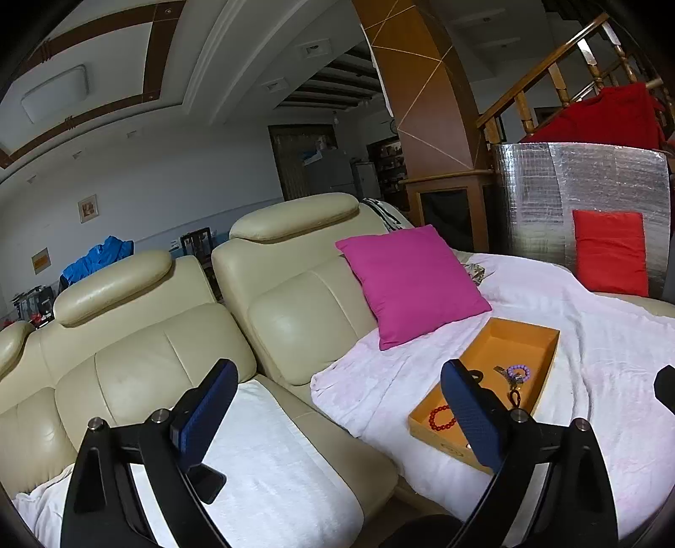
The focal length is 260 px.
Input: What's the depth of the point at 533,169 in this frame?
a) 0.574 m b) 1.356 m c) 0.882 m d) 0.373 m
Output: c) 0.882 m
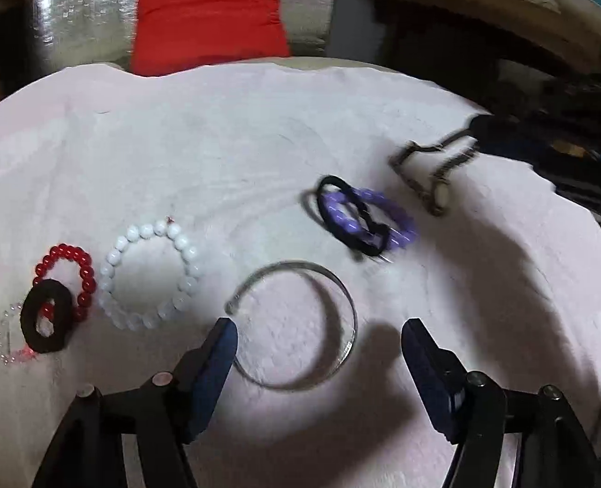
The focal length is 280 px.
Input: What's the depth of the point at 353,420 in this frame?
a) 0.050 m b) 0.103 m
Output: b) 0.103 m
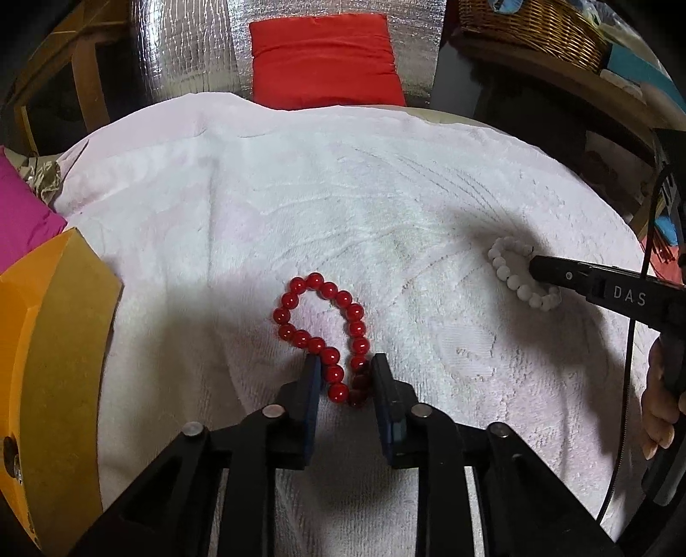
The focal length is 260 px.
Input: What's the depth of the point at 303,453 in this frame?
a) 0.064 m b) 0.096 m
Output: a) 0.064 m
